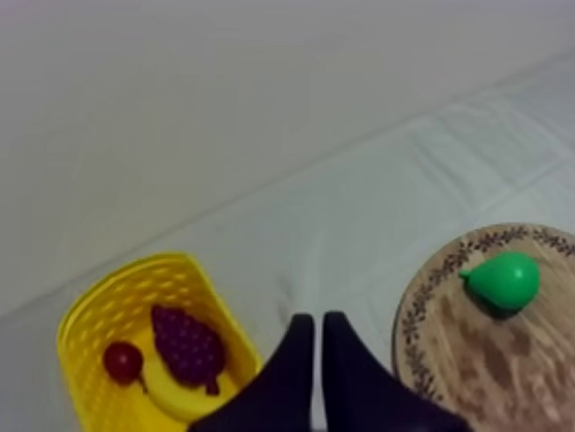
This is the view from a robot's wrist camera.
Need depth of the spot at pixel (542, 290) from the camera. Round it.
48 cm from the camera.
Need depth of the spot at pixel (491, 339) from the camera. Round it.
46 cm from the camera.
Need depth of the spot at pixel (122, 377) from the camera. Round it.
48 cm from the camera.
Need depth of the spot at pixel (320, 260) from the camera. Round it.
60 cm from the camera.
Need depth of the spot at pixel (435, 297) from the camera. Round it.
51 cm from the camera.
Need depth of the spot at pixel (232, 254) from the camera. Round it.
64 cm from the camera.
Distance of the spot at pixel (509, 110) from the lens? Round it.
It's roughly 69 cm from the lens.
